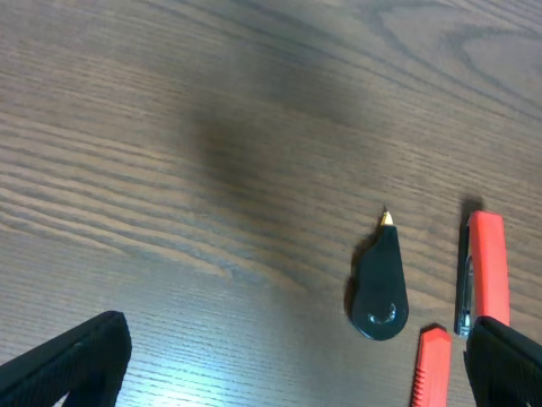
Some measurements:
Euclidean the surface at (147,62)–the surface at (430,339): 319 millimeters
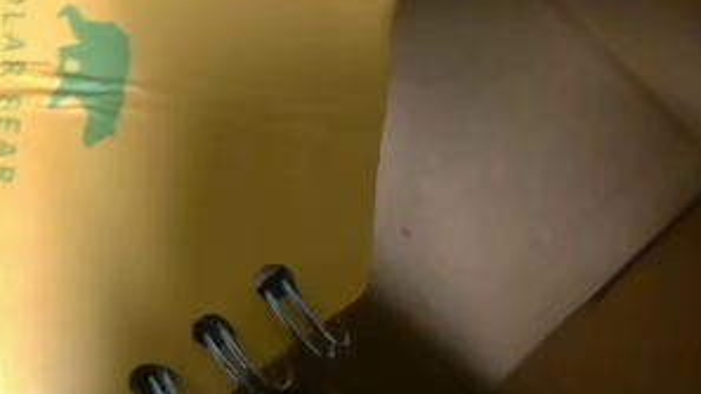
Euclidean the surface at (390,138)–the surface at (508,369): 62 millimeters
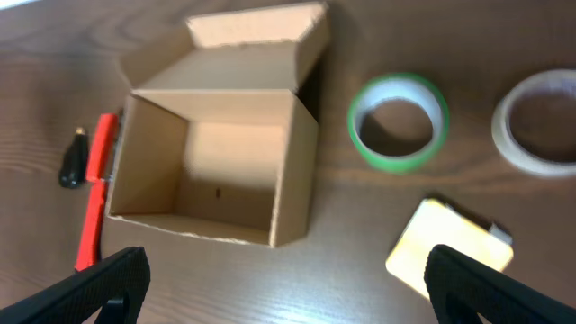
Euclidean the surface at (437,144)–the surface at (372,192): 86 millimeters
